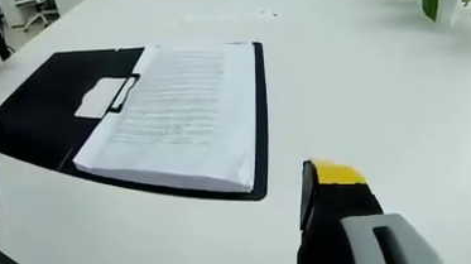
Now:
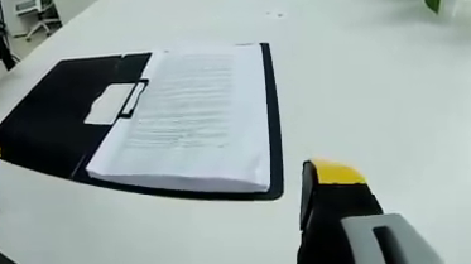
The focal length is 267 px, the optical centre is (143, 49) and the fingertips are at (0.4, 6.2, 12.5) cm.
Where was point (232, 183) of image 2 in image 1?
[216, 182]
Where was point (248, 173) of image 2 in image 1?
[232, 171]
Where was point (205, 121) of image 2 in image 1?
[192, 118]
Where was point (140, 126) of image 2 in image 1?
[128, 121]
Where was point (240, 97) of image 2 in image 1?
[229, 96]
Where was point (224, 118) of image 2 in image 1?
[212, 115]
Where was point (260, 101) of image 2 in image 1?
[249, 100]
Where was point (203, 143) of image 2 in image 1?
[190, 140]
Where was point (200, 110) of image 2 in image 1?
[188, 107]
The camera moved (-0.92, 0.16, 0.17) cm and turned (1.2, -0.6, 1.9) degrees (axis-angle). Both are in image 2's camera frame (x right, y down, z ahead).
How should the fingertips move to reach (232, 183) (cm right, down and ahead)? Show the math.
Match in image 1: (216, 182)
Lens distortion: too large to triangulate
Depth by eye ≈ 23.5 cm
Right of the camera ≈ 9.1 cm
Down from the camera ≈ 13.5 cm
Offset = (right, down, depth) − fingertips = (9.1, 13.5, 23.5) − (0.4, 6.2, 12.5) = (8.7, 7.3, 11.0) cm
Is that point where the fingertips would close? no
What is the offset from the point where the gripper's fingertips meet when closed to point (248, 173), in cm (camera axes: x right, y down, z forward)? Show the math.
Match in image 1: (232, 171)
Lens distortion: too large to triangulate
Depth by eye ≈ 23.6 cm
Right of the camera ≈ 10.7 cm
Down from the camera ≈ 12.5 cm
Offset = (right, down, depth) − fingertips = (10.7, 12.5, 23.6) − (0.4, 6.2, 12.5) = (10.3, 6.3, 11.1) cm
Is that point where the fingertips would close? no
